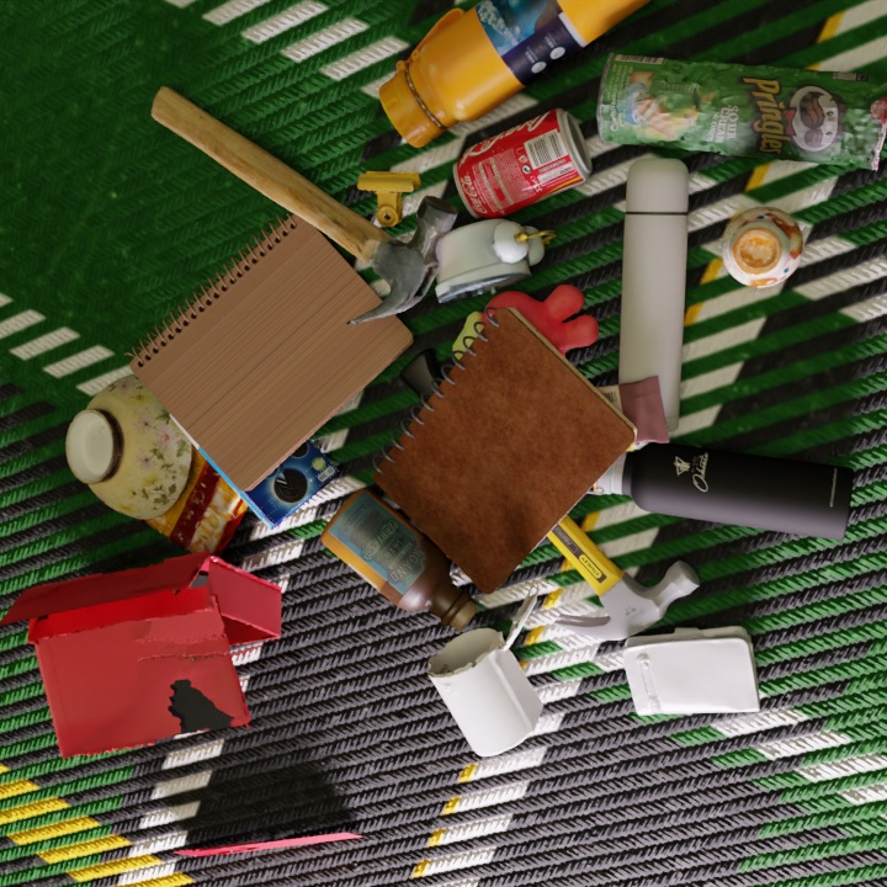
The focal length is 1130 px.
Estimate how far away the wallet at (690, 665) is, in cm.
101.8
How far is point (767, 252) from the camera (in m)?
0.854
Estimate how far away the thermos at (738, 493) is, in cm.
96.0
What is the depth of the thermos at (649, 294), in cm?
94.4
